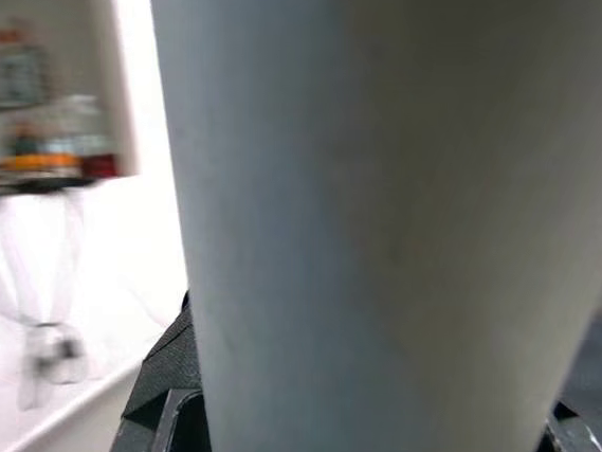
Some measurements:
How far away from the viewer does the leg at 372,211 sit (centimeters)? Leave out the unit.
4.9
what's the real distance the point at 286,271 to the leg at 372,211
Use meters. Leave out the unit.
0.013
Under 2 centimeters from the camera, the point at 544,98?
No.
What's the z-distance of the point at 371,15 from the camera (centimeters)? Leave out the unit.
4.4
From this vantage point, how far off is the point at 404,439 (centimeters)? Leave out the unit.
5.7
